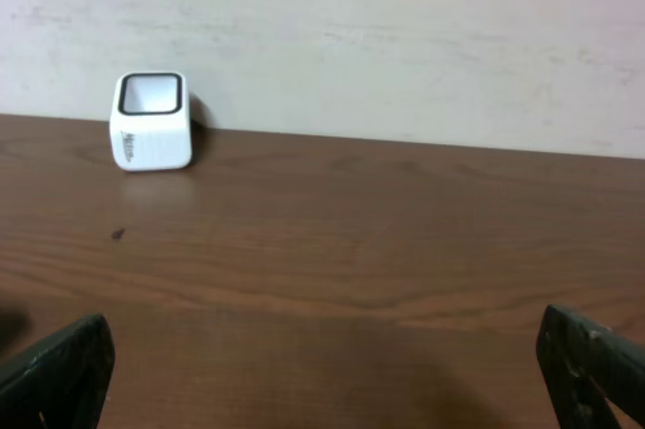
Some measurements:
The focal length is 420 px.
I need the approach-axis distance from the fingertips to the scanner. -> About 39.4 centimeters
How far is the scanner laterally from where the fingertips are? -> Left 18.9 centimeters
